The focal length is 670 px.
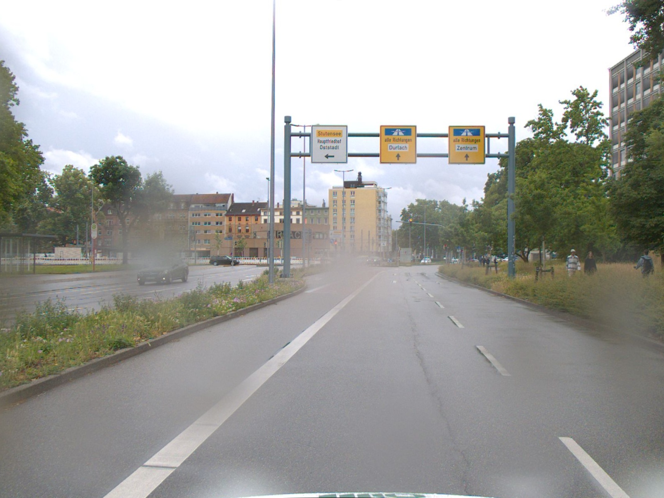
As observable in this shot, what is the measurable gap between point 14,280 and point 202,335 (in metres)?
30.6

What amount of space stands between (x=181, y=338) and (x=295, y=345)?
73.3 inches

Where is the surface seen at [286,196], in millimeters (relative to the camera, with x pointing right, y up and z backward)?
(-2153, 2364, -31943)

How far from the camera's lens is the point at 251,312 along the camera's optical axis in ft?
53.8

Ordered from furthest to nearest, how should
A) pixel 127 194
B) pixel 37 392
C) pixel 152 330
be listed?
pixel 127 194
pixel 152 330
pixel 37 392

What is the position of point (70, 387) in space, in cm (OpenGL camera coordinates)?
(-279, -141, -716)

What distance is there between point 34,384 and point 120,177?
66.2m

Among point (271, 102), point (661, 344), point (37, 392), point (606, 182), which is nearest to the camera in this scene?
point (37, 392)

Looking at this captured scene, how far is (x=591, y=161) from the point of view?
61.8 m

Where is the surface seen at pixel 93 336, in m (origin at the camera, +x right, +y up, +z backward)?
(-3.21, -1.13, -9.08)

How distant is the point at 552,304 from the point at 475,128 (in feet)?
47.5

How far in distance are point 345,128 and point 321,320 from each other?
18334 mm

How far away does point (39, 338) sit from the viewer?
818cm

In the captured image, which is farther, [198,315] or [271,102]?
[271,102]

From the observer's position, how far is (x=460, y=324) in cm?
1510

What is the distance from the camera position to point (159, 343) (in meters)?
10.2

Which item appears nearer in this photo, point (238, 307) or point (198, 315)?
point (198, 315)

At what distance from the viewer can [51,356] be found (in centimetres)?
818

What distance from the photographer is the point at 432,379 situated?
8.40 meters

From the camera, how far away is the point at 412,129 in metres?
31.8

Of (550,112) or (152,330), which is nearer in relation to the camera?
(152,330)

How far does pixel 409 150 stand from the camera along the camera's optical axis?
1253 inches

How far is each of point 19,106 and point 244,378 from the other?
5853cm
